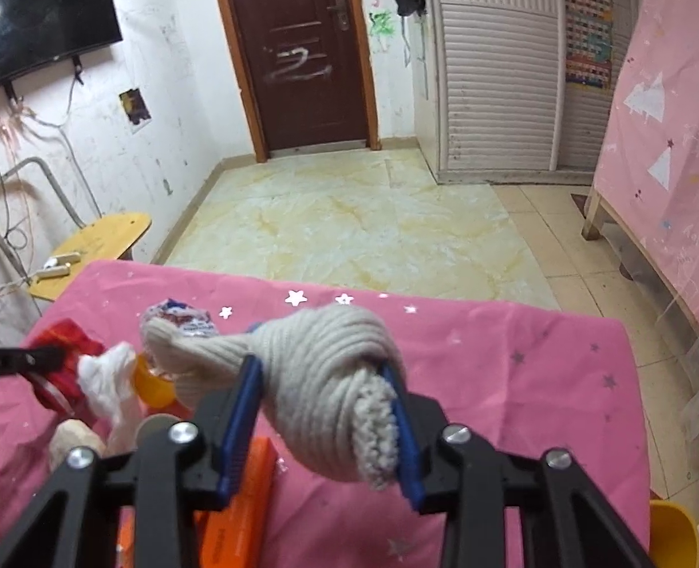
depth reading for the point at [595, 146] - 1.72m
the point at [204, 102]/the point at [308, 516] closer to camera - the point at [308, 516]
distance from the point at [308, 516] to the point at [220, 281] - 0.22m
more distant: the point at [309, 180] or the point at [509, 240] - the point at [309, 180]
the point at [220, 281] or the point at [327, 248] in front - the point at [220, 281]
